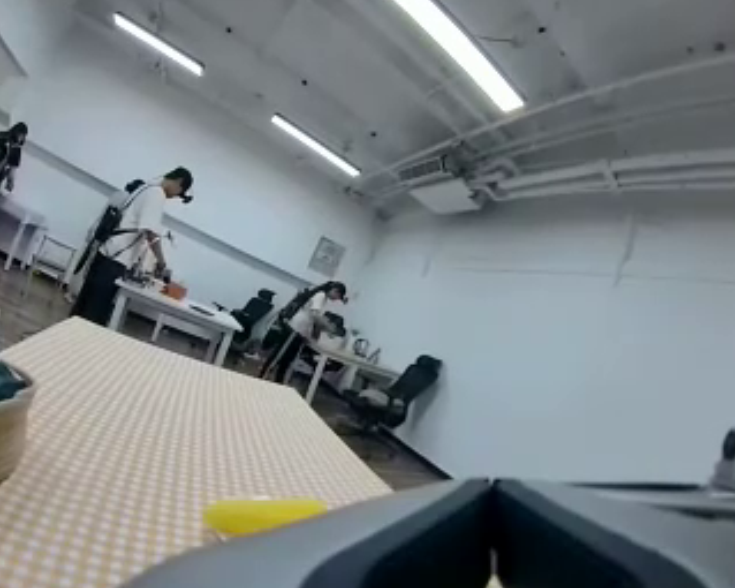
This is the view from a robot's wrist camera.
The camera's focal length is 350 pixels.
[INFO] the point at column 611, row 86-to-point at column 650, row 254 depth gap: 1.2 feet.
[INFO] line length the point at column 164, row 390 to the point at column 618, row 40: 10.5 feet.
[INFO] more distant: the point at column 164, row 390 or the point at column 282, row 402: The point at column 282, row 402.
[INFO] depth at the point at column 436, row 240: 14.5 feet.
